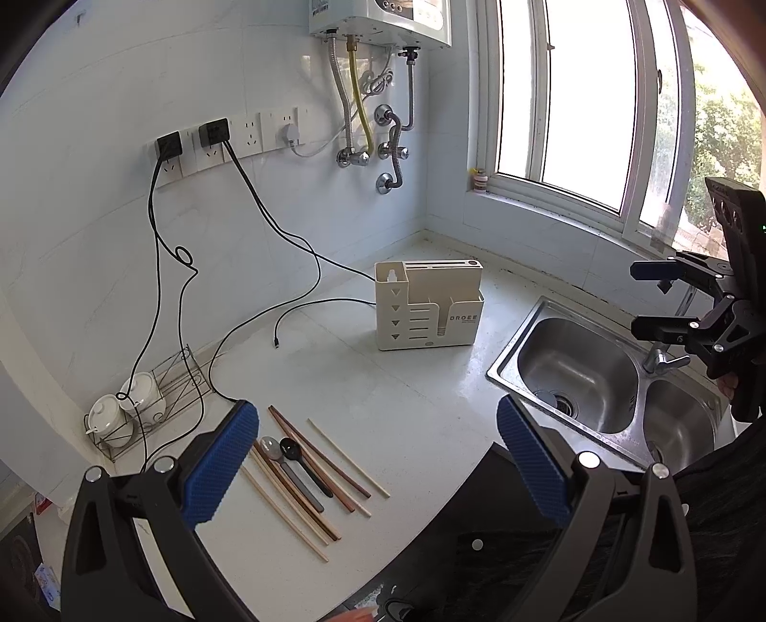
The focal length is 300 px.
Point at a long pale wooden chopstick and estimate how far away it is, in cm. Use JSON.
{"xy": [312, 424], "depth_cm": 48.6}
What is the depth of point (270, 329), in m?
0.686
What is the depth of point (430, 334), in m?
0.591
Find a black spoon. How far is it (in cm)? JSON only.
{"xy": [291, 450], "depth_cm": 43.3}
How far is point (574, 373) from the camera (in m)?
0.699
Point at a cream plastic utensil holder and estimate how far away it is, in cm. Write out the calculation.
Location: (432, 305)
Endpoints: (376, 306), (483, 303)
Size in the image = √((483 − 376)² + (306 − 303)²) = 107 px
Physical size ≈ 20.8 cm
Depth = focal length × physical size ÷ size in the image = 300 × 20.8 ÷ 107 = 58.3 cm
